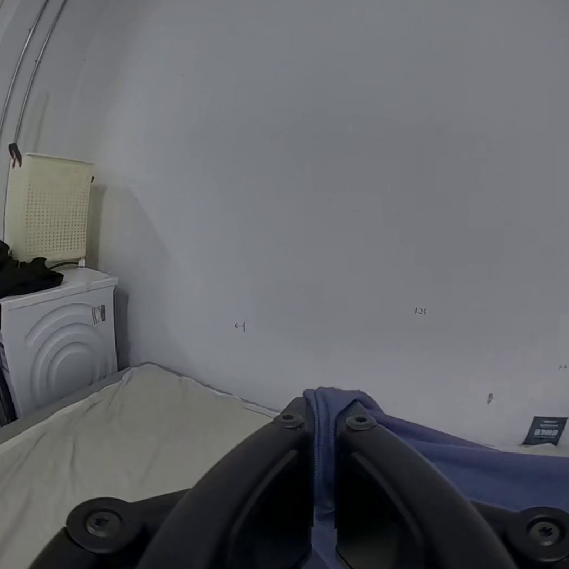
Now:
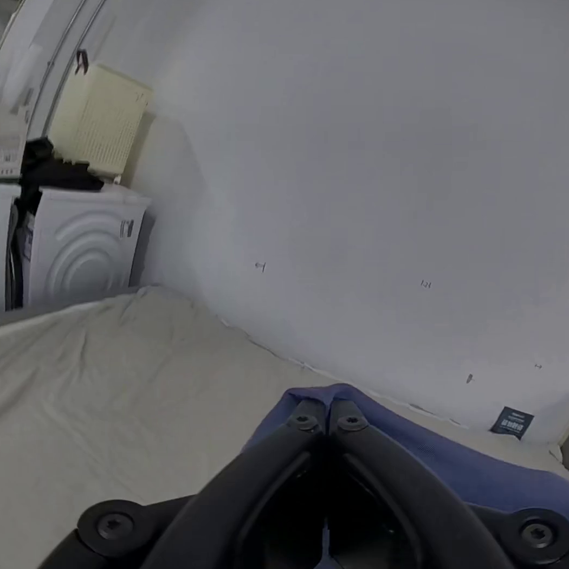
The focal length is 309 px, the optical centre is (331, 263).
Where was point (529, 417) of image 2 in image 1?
[563, 420]
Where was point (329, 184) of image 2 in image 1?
[290, 225]
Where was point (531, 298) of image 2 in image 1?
[541, 298]
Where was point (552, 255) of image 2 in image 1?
[555, 244]
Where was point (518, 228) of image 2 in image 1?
[511, 224]
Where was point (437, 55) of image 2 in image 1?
[377, 50]
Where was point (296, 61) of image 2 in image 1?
[228, 97]
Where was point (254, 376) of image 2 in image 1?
hidden
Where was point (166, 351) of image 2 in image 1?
[155, 443]
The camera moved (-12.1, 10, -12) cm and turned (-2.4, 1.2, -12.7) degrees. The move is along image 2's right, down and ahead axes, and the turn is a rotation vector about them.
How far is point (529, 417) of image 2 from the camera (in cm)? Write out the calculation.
In image 1: (563, 420)
Lens distortion: too large to triangulate
Depth ≈ 107.8 cm
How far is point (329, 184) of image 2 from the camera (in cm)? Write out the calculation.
In image 1: (290, 225)
Lens distortion: small
Without the rotation = (290, 225) rotated by (2.4, -1.2, 12.7) degrees = (294, 203)
Disparity in x = 294 − 329 = -35 px
Pixels from centre = 294 − 331 = -37 px
Depth = (focal length × move right − pixels from centre × move ahead) ÷ disparity = (309 × (-12.1) − (-37) × (-12)) ÷ (-35) = (-3738.9 − 444) ÷ (-35) = -4182.9 ÷ (-35) = 119.5 cm
